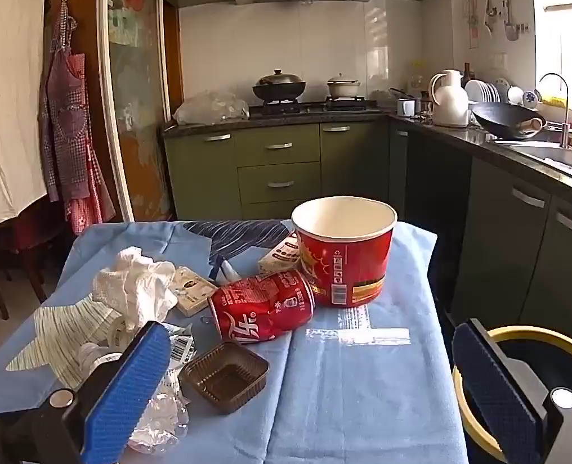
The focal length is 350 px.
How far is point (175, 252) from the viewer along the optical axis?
23.44 inches

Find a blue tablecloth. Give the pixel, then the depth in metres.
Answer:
[355,422], 0.271 metres

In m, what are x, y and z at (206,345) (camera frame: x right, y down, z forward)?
(-0.093, 0.131, 0.380)

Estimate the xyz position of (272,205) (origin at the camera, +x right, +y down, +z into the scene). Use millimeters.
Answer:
(-80, -156, 2001)

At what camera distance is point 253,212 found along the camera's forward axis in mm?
2021

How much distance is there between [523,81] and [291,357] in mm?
1673

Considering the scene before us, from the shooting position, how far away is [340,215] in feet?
1.505

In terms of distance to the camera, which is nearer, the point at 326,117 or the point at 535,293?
the point at 535,293

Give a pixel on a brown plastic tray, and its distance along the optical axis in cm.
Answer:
(226, 374), 32.3 cm

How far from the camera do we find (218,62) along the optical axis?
213.2 cm

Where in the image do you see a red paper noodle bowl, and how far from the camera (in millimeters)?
(345, 248), 378 millimeters

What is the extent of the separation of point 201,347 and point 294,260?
0.177m

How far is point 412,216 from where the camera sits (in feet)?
5.364

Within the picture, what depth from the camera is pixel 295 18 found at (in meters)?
2.028

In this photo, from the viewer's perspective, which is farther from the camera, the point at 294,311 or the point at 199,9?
the point at 199,9

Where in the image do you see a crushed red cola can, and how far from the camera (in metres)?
[262,312], 0.361 metres

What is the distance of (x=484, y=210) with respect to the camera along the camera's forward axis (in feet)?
3.190

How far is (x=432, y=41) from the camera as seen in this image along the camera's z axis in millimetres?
1947

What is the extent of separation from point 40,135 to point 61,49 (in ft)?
1.227

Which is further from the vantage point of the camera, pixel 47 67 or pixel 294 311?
pixel 47 67

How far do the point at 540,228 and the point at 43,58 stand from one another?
1894 mm
